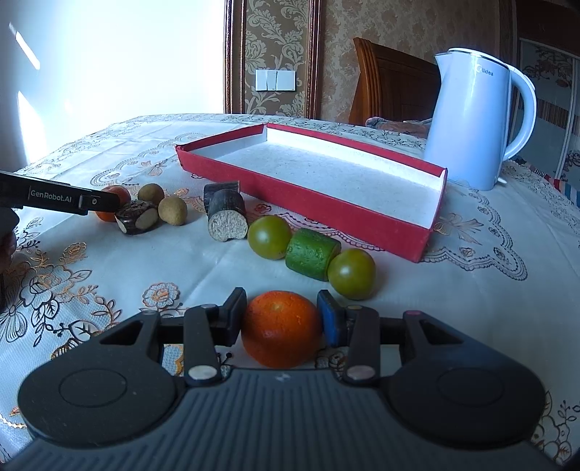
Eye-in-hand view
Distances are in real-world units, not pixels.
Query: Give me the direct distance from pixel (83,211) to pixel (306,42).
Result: about 1.138 m
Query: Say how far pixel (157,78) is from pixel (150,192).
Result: about 0.882 m
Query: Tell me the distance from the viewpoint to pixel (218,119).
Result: about 0.686 m
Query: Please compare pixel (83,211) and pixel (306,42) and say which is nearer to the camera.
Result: pixel (83,211)
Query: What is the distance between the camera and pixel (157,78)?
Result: about 0.858 m
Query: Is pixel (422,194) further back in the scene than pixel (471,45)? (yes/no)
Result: no
